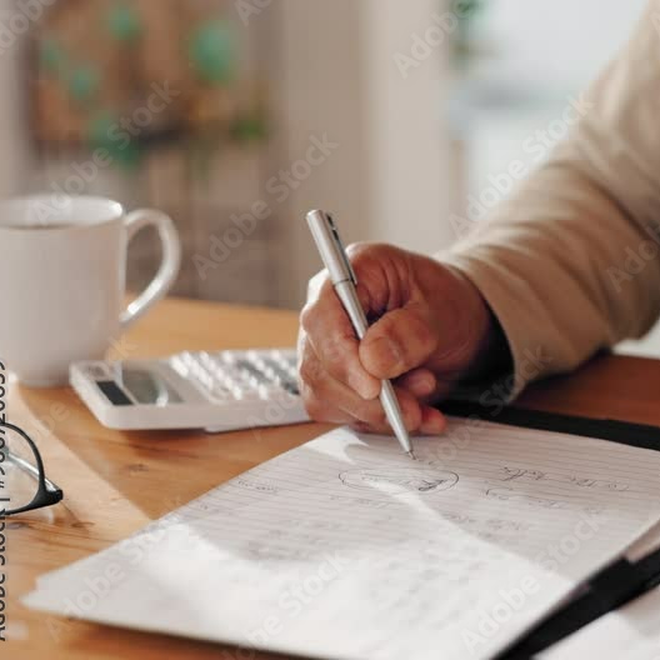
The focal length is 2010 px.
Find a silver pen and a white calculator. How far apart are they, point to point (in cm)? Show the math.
Silver pen: at (353, 306), depth ~ 104.2 cm
White calculator: at (194, 389), depth ~ 108.5 cm
Offset across the image ~ 10.1 cm
Depth offset = 108.5 - 104.2 = 4.3 cm
Total distance = sqrt(offset across the image**2 + depth offset**2) = sqrt(10.1**2 + 4.3**2) = 11.0 cm
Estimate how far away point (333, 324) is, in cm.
104.6
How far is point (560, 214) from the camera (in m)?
1.225
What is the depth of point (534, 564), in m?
0.861
